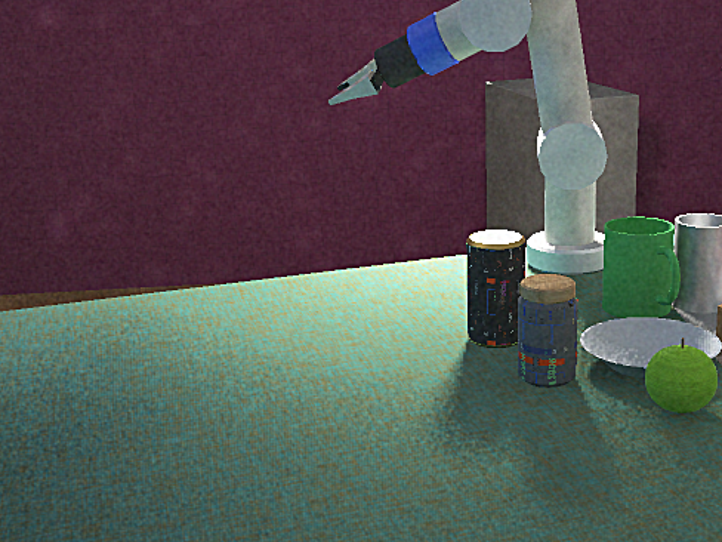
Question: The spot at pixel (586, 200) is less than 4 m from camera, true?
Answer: yes

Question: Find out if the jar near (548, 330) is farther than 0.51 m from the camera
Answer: yes

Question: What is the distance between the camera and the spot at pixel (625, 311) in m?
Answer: 1.25 m

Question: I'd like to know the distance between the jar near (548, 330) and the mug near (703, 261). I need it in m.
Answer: 0.30 m

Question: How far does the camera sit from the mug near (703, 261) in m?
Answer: 1.24 m

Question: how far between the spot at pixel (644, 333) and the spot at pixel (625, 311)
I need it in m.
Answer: 0.08 m

